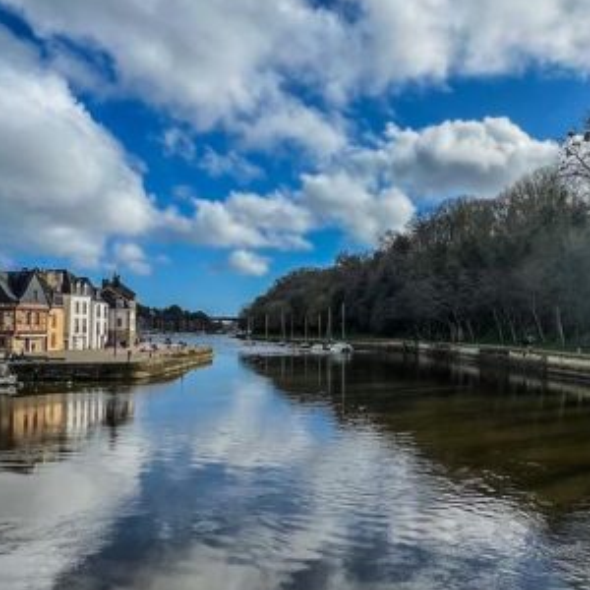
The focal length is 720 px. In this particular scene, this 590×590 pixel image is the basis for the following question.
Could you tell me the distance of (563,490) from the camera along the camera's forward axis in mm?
14624

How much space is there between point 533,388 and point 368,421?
1674 cm

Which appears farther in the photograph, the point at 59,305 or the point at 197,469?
the point at 59,305

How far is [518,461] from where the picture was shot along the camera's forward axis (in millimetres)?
17945

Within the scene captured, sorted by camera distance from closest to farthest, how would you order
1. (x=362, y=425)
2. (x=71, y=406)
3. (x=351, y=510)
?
(x=351, y=510)
(x=362, y=425)
(x=71, y=406)

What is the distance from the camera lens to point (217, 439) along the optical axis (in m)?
22.6

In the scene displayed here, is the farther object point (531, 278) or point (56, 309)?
point (56, 309)

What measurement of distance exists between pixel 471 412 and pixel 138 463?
1510 cm

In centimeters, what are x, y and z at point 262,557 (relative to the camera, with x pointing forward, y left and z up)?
(1070, 46, -391)

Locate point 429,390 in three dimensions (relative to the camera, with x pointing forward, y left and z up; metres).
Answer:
(39.18, -7.51, -5.31)

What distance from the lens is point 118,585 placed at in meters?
9.59

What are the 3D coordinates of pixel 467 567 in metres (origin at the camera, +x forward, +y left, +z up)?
(10.08, -2.47, -3.90)

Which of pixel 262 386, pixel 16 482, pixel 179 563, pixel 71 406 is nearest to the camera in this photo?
pixel 179 563

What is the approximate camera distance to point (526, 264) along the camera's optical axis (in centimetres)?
6341

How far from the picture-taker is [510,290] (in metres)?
67.7

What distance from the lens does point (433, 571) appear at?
9.96 metres

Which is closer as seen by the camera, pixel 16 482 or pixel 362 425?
pixel 16 482

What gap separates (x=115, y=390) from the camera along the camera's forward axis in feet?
138

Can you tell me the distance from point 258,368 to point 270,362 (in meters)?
9.26

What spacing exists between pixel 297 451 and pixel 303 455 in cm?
69

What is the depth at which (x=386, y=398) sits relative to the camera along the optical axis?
35071 mm

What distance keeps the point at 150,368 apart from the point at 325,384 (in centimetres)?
1365

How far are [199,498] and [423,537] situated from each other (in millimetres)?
5064
